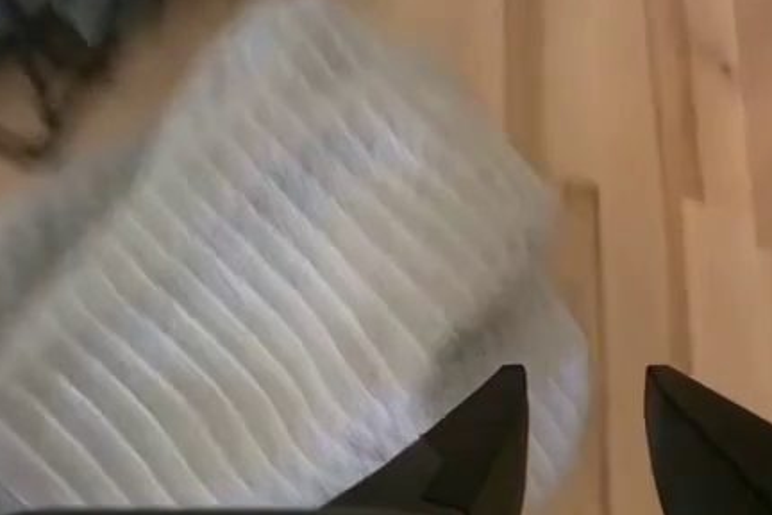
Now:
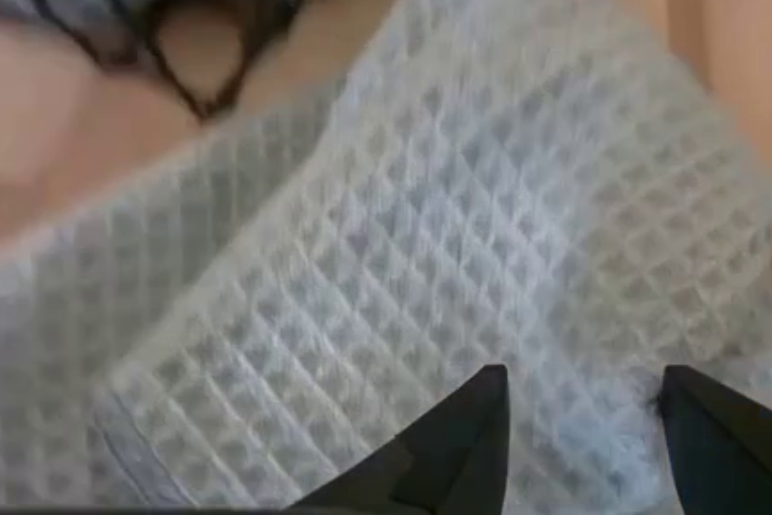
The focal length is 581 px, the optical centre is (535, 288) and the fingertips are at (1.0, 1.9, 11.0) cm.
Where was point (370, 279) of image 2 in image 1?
[180, 311]
